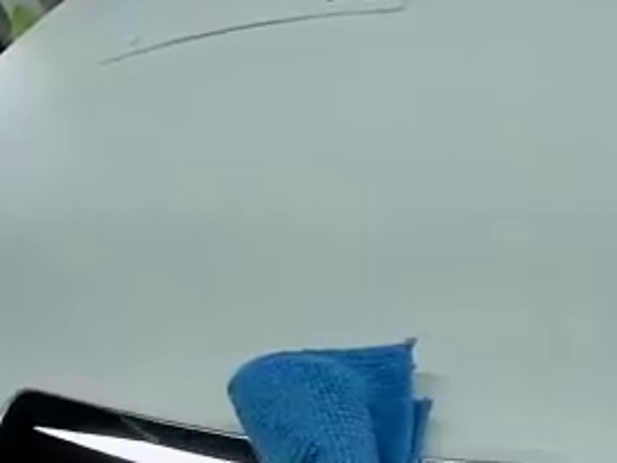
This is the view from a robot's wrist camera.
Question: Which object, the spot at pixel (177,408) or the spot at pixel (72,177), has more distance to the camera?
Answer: spot at pixel (72,177)

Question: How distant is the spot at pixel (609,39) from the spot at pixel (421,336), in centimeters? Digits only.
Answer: 28.0

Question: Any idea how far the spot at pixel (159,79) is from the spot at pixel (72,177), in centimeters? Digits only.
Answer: 11.2

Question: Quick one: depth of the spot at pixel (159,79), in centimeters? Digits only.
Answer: 35.3

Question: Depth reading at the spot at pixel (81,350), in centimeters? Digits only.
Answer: 19.1

